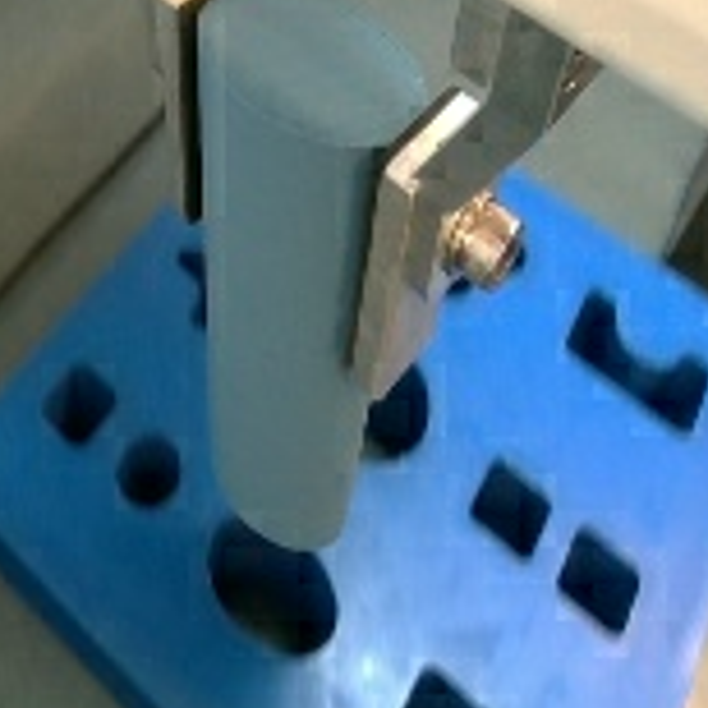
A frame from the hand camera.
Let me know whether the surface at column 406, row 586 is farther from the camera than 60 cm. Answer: No
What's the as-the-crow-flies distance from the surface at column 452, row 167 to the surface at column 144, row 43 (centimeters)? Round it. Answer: 31
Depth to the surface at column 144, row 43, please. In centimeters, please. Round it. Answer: 38
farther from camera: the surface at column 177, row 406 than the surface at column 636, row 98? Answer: No
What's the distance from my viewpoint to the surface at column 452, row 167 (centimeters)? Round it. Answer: 12
